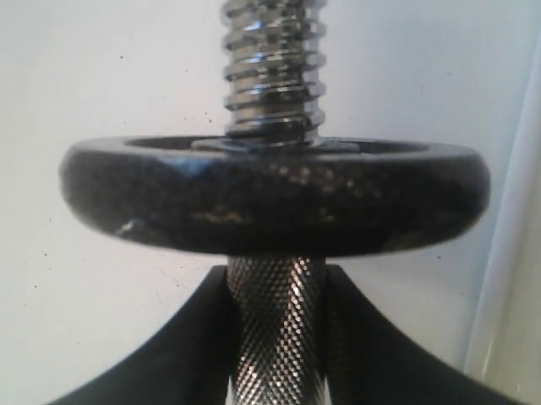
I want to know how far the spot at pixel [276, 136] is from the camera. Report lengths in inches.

3.4 inches.

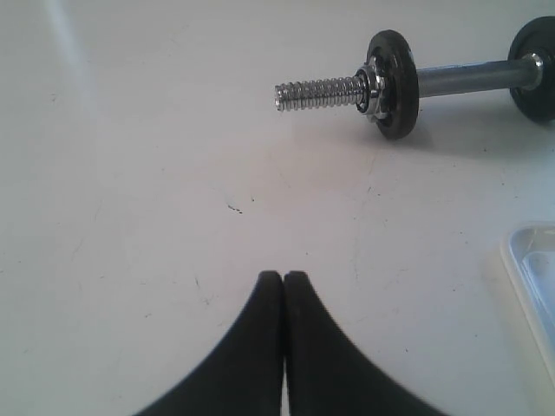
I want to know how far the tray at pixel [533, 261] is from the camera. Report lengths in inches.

11.3 inches.

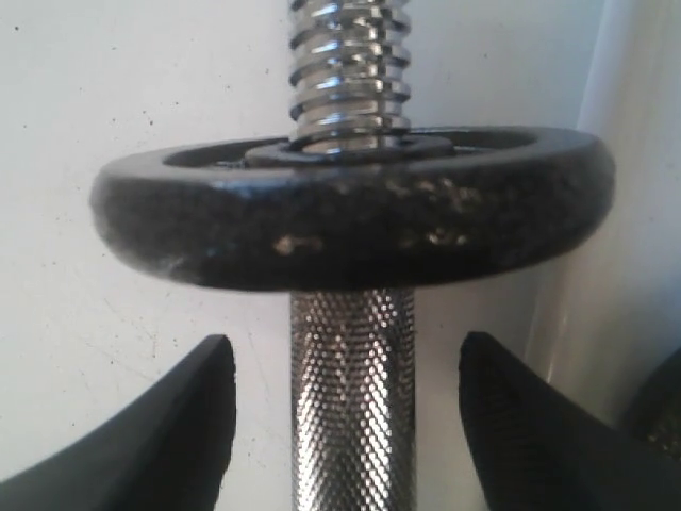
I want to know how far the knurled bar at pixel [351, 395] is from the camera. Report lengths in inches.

3.6 inches.

